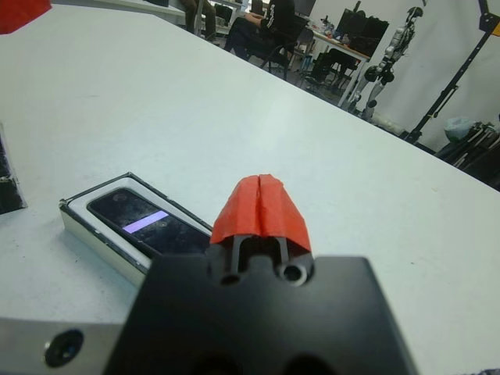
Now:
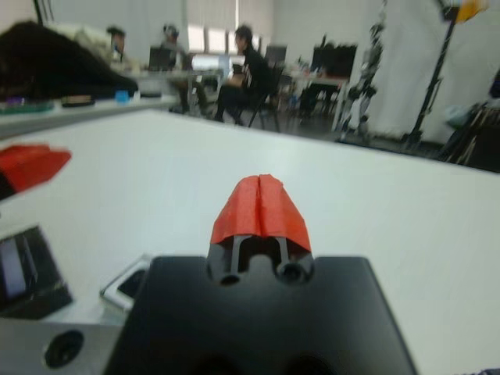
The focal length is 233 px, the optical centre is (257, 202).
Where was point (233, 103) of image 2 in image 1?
[243, 43]
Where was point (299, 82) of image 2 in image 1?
[319, 43]
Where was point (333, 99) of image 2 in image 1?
[347, 74]
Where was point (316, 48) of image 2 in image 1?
[346, 12]
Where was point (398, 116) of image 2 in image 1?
[403, 111]
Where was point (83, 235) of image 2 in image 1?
[49, 128]
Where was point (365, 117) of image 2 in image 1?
[373, 103]
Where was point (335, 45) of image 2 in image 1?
[367, 15]
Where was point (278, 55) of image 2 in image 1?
[304, 6]
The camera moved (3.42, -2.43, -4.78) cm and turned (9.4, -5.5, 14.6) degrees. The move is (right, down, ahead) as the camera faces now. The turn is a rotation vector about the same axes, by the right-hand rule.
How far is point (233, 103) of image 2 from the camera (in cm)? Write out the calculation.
Match in image 1: (243, 43)
Lens distortion: small
Corrected for the turn = (243, 43) rotated by (-9.4, 5.5, -14.6) degrees = (234, 99)
Disparity in y = 99 − 103 = -4 px, too small to triangulate
Estimated depth ≈ 271.5 cm
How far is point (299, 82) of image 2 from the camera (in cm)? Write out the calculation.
Match in image 1: (319, 43)
Lens distortion: small
Corrected for the turn = (319, 43) rotated by (-9.4, 5.5, -14.6) degrees = (301, 79)
Disparity in y = 79 − 82 = -3 px, too small to triangulate
Estimated depth ≈ 377.5 cm
